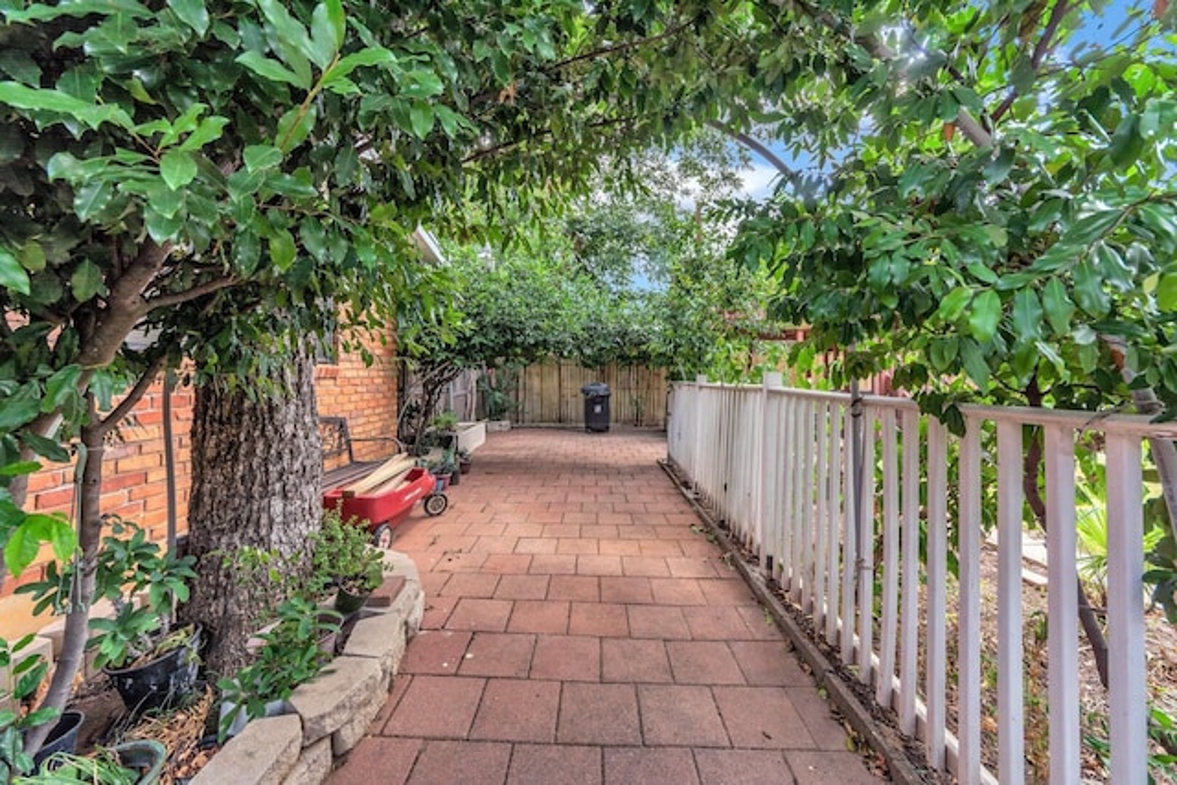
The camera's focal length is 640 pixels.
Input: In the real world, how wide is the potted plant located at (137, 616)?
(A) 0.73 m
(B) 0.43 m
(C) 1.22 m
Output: B
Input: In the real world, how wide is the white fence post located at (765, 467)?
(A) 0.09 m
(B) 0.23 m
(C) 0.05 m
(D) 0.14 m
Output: A
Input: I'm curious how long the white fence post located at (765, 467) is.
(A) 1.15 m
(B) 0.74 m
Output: A
